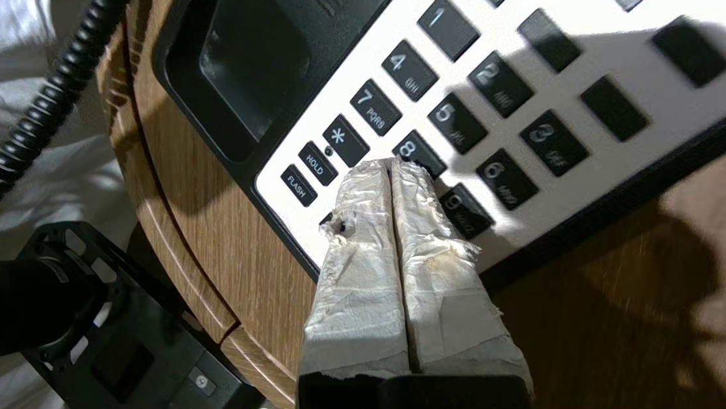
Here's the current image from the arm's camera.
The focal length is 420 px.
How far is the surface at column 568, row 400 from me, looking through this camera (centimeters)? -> 16.4 centimeters
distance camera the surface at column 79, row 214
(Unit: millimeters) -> 502 millimeters
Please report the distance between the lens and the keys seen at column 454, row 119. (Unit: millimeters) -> 116 millimeters
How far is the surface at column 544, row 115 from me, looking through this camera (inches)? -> 4.2 inches
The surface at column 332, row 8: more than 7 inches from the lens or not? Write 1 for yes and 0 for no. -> 0
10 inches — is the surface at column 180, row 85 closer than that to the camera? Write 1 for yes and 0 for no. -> 1
